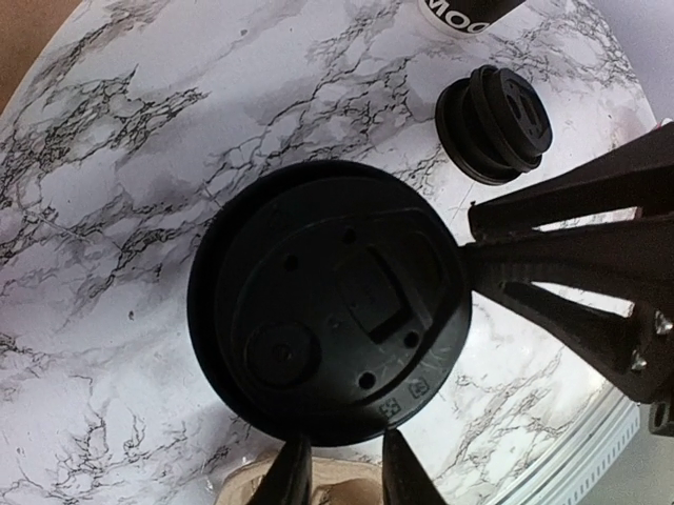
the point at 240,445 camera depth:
0.195 m
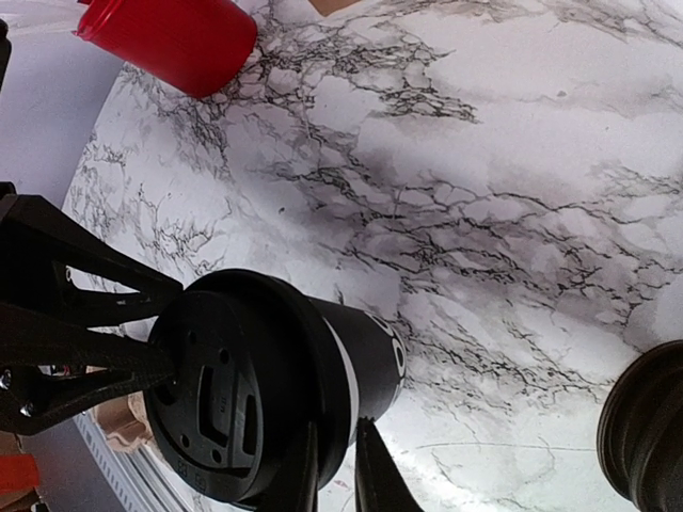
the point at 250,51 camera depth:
0.308 m
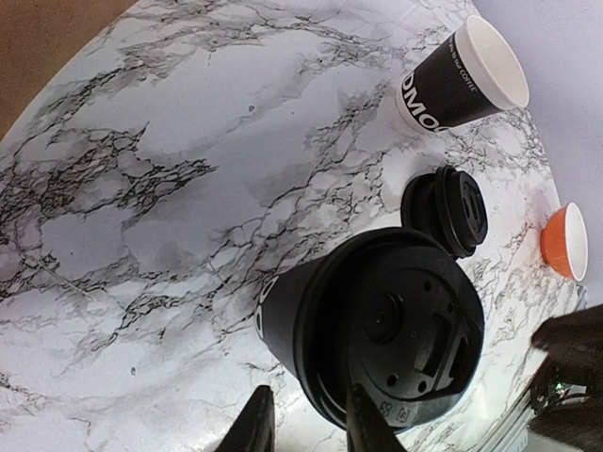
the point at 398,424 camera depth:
0.101 m
